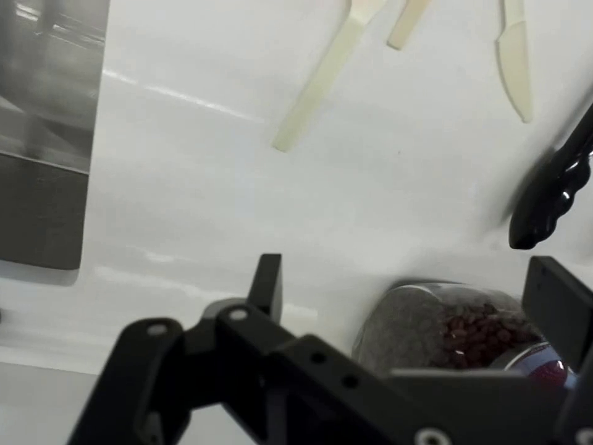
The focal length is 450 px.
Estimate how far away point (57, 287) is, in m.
0.332
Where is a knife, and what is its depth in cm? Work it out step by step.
Location: (516, 72)
Opposite edges: (497, 63), (529, 60)
Apparent size = √((529 − 497)² + (63 − 60)²) = 32 px
Actual size ≈ 1.9 cm
Depth = focal length × actual size ÷ apparent size = 450 × 1.9 ÷ 32 = 26.7 cm
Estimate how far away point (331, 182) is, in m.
0.307
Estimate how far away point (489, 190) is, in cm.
32.4
